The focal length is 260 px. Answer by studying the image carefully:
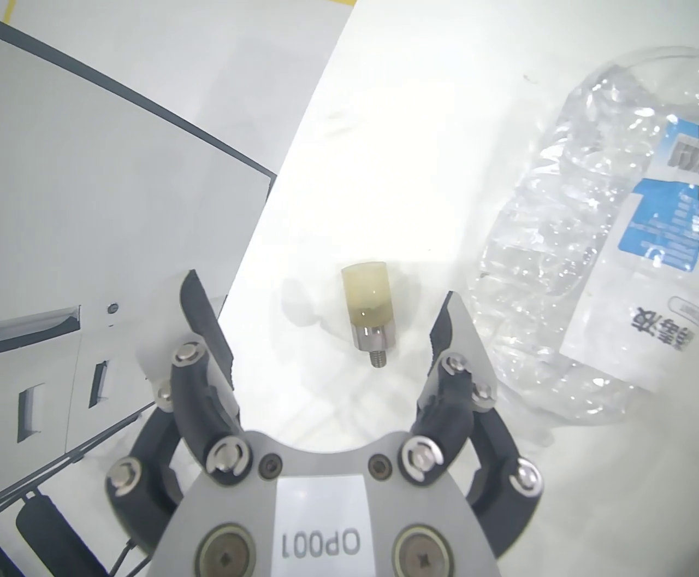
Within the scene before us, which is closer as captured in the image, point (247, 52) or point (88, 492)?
point (247, 52)

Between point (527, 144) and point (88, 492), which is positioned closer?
point (527, 144)

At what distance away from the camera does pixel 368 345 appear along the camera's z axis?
0.465ft

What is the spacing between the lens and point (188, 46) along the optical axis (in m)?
0.838

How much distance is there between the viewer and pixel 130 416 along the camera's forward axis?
675 mm

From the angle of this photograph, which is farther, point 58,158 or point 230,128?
point 230,128

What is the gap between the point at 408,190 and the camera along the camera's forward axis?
148 mm

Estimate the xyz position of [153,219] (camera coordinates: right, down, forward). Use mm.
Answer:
(-310, -112, 442)

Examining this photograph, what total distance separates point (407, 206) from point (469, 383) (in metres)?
0.102

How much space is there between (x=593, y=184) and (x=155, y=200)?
0.536m

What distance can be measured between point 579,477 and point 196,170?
0.638m

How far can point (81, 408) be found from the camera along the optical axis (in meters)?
0.511

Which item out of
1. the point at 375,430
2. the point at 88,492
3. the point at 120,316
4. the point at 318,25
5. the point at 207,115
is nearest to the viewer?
the point at 375,430

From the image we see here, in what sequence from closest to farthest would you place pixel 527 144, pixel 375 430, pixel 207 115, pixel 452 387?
1. pixel 452 387
2. pixel 527 144
3. pixel 375 430
4. pixel 207 115

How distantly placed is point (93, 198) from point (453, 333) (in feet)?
1.536

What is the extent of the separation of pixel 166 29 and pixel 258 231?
1.241m

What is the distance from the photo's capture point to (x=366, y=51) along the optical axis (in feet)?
0.477

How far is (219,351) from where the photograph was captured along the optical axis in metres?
0.096

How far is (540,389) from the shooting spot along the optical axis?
0.109 meters

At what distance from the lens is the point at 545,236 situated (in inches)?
4.12

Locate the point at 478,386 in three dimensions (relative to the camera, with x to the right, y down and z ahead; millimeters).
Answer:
(47, 33, 83)

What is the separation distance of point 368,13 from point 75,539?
157.4 cm

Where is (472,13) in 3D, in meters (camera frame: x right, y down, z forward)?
(0.077, -0.148, 0.130)
